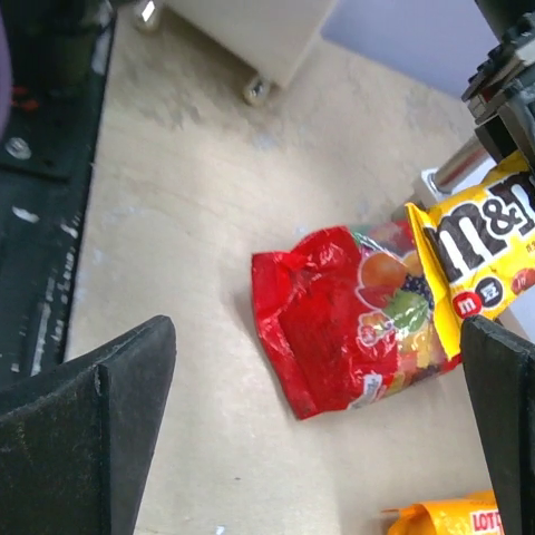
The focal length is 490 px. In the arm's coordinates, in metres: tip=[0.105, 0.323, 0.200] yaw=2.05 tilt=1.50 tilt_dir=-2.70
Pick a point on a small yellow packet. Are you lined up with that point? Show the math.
Small yellow packet: pixel (493, 245)
Spot straight below the gripper: (163, 460)
Error right in the image ≈ 0.072 m
Error up in the image ≈ 0.047 m
Image right, in the arm's axes = (cos(yaw), sin(yaw)) = (cos(2.05), sin(2.05)) = (-0.461, 0.887)
Image up, in the arm's axes = (-sin(yaw), cos(yaw)) = (-0.887, -0.461)
Move = error right × image right + error up × image up = 0.072 × (-0.461, 0.887) + 0.047 × (-0.887, -0.461) = (-0.075, 0.042) m
New position = tip + move = (0.105, 0.323) + (-0.075, 0.042) = (0.030, 0.365) m
Distance to move = √((-0.075)² + 0.042²) = 0.086 m
Lined up (within 0.02 m)? 0.086 ≥ 0.02, so no
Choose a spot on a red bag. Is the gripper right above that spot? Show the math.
Red bag: pixel (342, 295)
Spot straight below the gripper: (163, 460)
Error right in the image ≈ 0.102 m
Error up in the image ≈ 0.123 m
Image right, in the arm's axes = (cos(yaw), sin(yaw)) = (cos(2.05), sin(2.05)) = (-0.461, 0.887)
Image up, in the arm's axes = (-sin(yaw), cos(yaw)) = (-0.887, -0.461)
Move = error right × image right + error up × image up = 0.102 × (-0.461, 0.887) + 0.123 × (-0.887, -0.461) = (-0.156, 0.034) m
New position = tip + move = (0.105, 0.323) + (-0.156, 0.034) = (-0.051, 0.357) m
Distance to move = √((-0.156)² + 0.034²) = 0.160 m
Lined up (within 0.02 m)? 0.160 ≥ 0.02, so no
